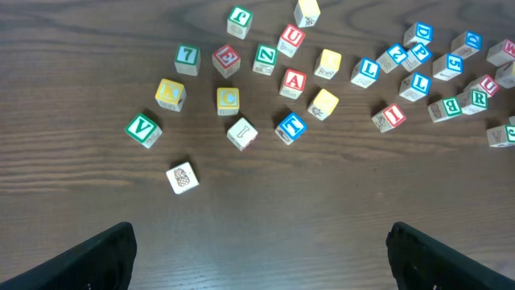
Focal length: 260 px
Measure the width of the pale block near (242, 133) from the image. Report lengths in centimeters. 3.2 cm
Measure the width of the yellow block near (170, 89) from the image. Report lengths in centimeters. 3.0 cm
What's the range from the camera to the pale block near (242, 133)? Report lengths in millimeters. 349 mm
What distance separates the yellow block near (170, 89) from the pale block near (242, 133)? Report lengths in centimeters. 11.2 cm
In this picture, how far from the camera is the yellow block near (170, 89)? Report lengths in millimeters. 347 mm
